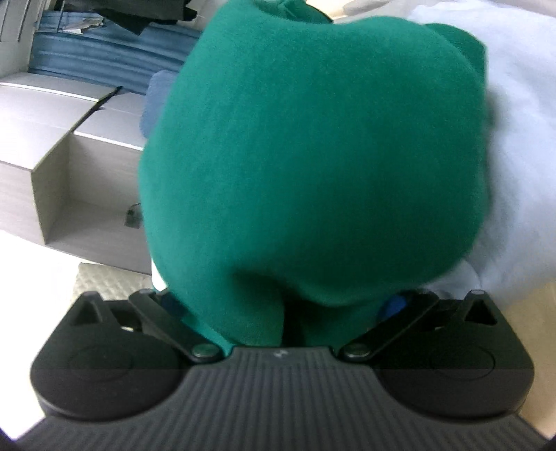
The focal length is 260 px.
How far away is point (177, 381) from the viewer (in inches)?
1.73

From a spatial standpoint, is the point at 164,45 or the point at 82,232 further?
the point at 164,45

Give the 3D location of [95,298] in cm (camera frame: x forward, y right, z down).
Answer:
(6.8, -6.4, 2.8)

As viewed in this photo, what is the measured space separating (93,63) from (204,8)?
3.201ft

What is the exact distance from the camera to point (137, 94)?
5.309 feet

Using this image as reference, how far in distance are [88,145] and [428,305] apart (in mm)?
1454

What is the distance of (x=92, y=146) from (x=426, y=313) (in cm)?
144.6

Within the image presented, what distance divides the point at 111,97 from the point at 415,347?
6.575 ft

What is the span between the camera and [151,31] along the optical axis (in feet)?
4.703

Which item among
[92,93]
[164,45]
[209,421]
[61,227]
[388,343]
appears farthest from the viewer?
[164,45]

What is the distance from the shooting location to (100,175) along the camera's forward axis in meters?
1.143

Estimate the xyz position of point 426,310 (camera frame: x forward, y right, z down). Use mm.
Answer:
(70, 46, 30)

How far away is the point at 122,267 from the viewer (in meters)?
1.073

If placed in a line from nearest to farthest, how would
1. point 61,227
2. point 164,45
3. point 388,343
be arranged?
1. point 388,343
2. point 61,227
3. point 164,45

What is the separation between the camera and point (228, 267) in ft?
0.239

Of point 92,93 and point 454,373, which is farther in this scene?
point 92,93

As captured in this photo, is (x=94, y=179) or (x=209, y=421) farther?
(x=94, y=179)

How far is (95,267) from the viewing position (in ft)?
3.145

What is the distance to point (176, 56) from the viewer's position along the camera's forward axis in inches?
61.13

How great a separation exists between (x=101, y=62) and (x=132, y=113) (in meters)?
0.694

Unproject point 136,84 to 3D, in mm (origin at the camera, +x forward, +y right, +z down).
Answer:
(1545, -1117, -1010)

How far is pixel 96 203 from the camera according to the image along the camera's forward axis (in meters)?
1.235

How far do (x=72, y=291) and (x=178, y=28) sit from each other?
1.955m
